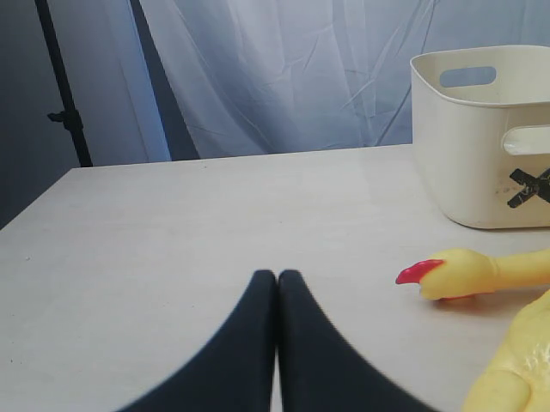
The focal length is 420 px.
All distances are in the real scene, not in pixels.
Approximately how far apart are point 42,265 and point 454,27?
2.378 ft

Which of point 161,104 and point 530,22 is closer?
point 530,22

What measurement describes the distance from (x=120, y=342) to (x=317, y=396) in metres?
0.363

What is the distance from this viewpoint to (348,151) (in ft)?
2.259

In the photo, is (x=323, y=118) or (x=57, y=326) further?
(x=323, y=118)

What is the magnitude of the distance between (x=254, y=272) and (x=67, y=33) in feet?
2.492

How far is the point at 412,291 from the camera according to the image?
391mm

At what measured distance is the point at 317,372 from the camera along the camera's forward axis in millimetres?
70

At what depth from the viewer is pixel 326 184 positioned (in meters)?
0.596

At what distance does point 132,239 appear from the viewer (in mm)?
526

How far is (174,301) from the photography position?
416mm

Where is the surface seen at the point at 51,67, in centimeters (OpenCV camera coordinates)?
(-43.8, -23.5, 83.9)

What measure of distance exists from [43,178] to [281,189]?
735 millimetres

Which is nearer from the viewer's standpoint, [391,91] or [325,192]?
[325,192]

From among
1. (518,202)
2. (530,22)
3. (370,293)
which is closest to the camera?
(370,293)

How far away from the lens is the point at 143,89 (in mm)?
1046

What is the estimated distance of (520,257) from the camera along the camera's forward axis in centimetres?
34.8

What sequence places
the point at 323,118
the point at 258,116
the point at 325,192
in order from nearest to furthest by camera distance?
the point at 325,192
the point at 323,118
the point at 258,116

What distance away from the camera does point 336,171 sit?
2.061 feet

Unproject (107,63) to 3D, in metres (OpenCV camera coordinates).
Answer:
(-0.396, -0.293, 1.016)

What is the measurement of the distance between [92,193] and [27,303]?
9.73 inches

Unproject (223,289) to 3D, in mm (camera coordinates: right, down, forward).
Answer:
(-51, 103, 423)

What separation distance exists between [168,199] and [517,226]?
1.437 feet
